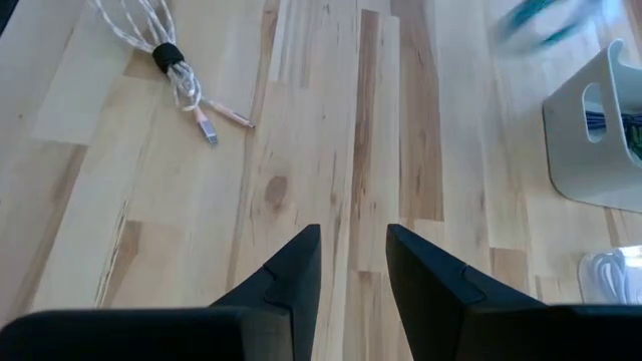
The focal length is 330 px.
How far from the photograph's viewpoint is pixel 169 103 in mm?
285

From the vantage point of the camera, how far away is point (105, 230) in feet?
0.801

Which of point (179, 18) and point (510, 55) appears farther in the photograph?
point (510, 55)

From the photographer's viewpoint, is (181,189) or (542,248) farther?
(542,248)

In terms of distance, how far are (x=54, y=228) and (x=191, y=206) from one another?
0.097m

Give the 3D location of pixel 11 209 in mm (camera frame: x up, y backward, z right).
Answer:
(-21, -238, -234)

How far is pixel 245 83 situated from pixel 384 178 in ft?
0.518

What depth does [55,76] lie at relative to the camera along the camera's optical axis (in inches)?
10.79

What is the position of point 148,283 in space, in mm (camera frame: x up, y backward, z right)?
(-76, -238, -132)

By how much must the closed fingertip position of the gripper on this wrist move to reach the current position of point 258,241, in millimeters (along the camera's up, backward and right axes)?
(-30, -153, -67)

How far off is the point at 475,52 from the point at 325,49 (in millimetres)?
176

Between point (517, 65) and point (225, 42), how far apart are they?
1.066 ft

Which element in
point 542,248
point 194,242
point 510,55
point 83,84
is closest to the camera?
point 194,242

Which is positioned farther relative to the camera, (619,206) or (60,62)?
(619,206)

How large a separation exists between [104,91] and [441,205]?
1.034 ft

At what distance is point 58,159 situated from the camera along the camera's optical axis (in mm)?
254

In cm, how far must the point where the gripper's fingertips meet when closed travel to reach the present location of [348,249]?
16.8

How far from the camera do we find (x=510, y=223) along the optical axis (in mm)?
307

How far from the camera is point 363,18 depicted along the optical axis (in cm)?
35.5

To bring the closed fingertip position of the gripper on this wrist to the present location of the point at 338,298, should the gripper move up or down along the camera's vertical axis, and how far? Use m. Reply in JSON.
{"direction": "down", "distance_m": 0.076}

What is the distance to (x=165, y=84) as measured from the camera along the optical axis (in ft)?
0.951

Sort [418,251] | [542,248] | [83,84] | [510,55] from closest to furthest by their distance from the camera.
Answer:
1. [418,251]
2. [83,84]
3. [542,248]
4. [510,55]

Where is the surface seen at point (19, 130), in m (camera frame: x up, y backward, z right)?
(0.040, -0.255, -0.245)

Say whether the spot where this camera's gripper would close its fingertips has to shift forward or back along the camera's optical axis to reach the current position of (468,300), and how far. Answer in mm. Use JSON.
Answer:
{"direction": "back", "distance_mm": 50}

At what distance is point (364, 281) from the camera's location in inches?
10.50

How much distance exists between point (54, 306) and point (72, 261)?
0.031 metres

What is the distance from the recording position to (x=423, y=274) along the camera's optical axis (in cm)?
7.3
